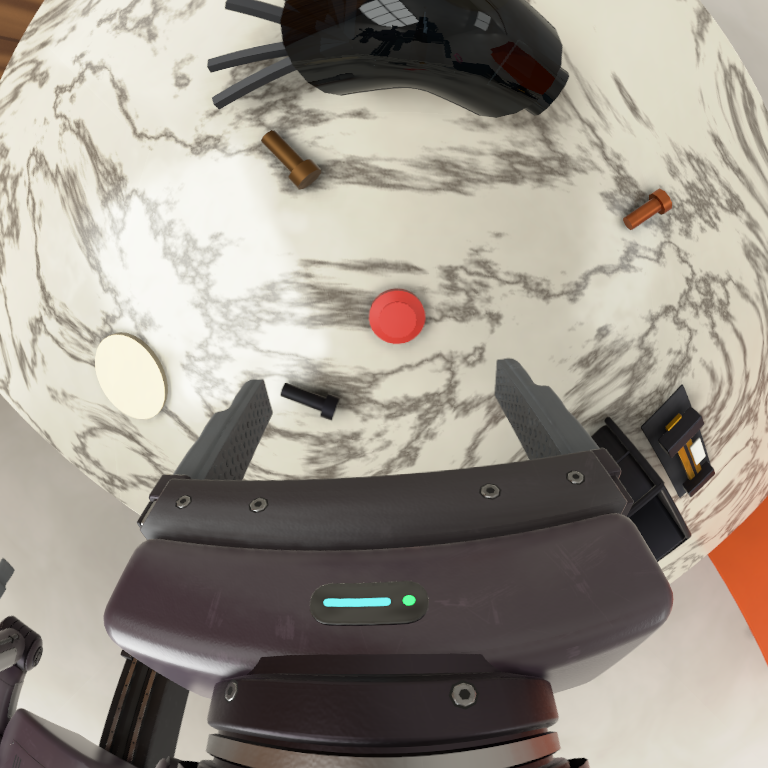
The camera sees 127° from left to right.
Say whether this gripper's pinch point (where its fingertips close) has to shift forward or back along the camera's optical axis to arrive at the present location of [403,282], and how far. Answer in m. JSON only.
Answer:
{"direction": "forward", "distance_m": 0.075}

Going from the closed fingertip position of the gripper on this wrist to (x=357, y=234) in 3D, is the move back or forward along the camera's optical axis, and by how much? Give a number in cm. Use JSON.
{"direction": "forward", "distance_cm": 5.9}

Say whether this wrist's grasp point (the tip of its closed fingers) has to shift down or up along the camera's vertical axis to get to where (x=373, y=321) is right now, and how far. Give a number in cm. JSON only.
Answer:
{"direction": "up", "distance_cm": 4.6}

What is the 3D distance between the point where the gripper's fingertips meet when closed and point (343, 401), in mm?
126

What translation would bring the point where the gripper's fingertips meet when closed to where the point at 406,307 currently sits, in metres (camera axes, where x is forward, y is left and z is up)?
(0.070, -0.017, 0.054)

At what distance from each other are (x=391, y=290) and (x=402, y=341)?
3.8 cm

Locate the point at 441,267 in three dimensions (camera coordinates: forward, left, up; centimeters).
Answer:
(23.4, -4.1, 8.2)

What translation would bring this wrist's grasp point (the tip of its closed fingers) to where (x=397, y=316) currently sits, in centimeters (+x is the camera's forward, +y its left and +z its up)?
(7.3, -1.1, 4.8)

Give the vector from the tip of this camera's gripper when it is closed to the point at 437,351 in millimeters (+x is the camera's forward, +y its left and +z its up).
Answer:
(100, -43, 26)

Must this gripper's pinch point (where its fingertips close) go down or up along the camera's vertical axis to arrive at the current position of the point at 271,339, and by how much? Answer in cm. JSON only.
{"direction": "up", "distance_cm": 3.6}

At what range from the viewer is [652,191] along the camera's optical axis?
7.64 inches

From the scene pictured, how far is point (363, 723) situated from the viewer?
0.083 ft

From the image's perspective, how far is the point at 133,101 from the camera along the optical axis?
0.157m

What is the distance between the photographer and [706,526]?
43.1 cm

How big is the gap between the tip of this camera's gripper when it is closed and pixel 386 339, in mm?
92

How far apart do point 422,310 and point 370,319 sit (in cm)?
3.7

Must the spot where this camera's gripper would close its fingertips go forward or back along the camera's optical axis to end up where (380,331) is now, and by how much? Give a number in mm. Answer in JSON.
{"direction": "forward", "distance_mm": 81}

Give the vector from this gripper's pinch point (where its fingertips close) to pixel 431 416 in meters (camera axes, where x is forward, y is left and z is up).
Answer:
(0.128, -0.042, -0.026)

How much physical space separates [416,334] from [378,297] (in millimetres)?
39

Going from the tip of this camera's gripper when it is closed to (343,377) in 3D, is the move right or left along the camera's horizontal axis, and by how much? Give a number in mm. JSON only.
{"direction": "left", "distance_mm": 31}
